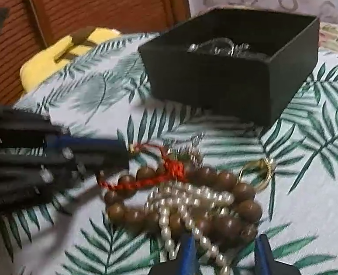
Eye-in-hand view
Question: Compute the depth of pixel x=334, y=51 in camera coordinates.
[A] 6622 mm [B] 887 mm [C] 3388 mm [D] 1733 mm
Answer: [B] 887 mm

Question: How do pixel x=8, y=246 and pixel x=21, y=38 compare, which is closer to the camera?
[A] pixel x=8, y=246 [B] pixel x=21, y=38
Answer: [A] pixel x=8, y=246

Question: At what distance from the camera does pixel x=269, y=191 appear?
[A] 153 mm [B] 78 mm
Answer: [A] 153 mm

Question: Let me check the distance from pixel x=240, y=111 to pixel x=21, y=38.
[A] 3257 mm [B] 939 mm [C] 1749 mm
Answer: [B] 939 mm

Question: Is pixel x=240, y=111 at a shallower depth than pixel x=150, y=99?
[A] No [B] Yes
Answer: [B] Yes

